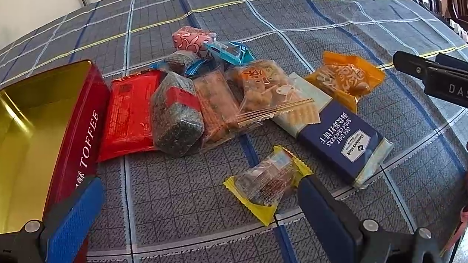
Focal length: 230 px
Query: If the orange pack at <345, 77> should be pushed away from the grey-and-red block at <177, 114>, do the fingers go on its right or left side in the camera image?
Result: Left
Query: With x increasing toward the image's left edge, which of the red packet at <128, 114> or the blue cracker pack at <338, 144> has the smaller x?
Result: The blue cracker pack
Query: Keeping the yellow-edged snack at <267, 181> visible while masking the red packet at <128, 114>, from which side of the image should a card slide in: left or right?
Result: Left
